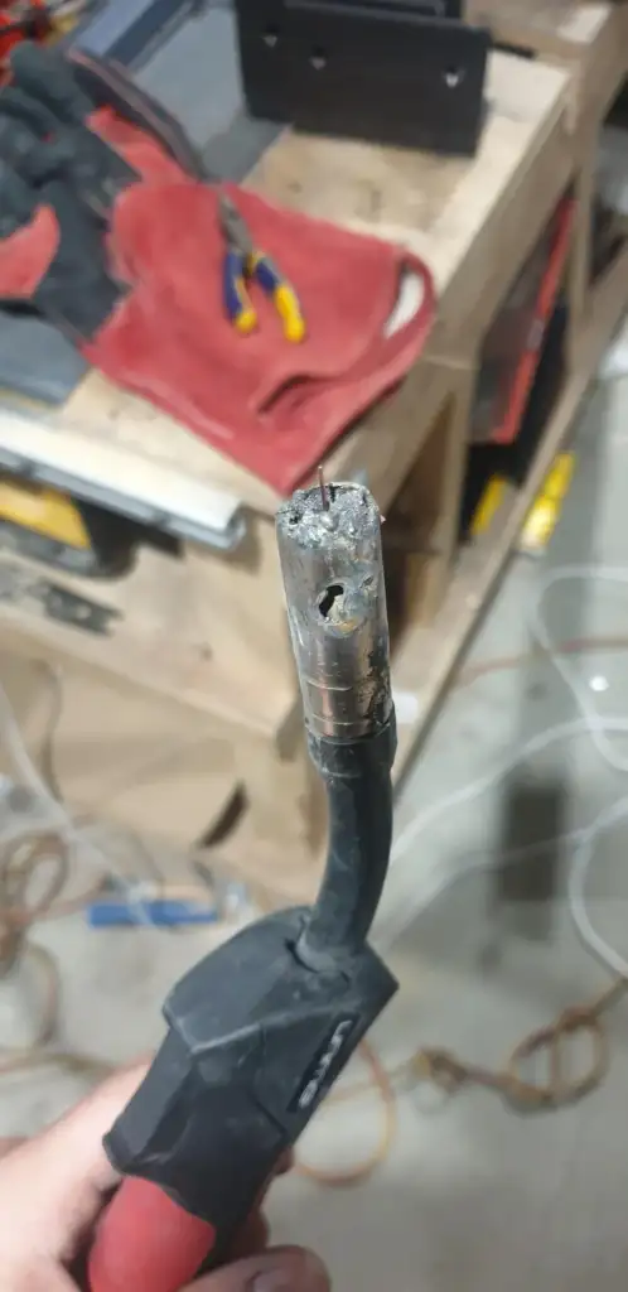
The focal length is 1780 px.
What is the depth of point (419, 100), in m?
1.428
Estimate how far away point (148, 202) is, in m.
1.324
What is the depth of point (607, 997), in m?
1.789
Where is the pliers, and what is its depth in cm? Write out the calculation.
Pixel: (254, 271)
Edges: (218, 194), (295, 342)
Size in the image = √((295 - 218)² + (342 - 194)²) = 167 px
Real size ≈ 12.5 cm
Depth = focal length × real size / size in the image = 1780 × 12.5 / 167 = 133.2 cm
